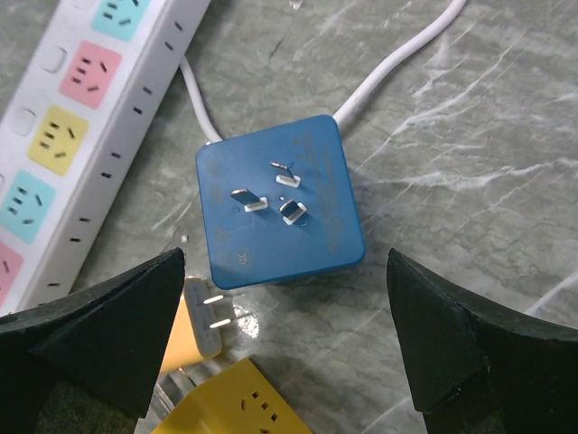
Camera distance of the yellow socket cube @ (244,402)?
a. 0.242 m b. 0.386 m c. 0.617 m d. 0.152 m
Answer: d
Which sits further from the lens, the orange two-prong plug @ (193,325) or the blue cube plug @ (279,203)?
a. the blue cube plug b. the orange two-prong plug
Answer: b
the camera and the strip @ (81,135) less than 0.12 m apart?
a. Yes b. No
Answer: b
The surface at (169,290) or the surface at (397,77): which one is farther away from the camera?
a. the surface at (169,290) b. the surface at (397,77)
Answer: b
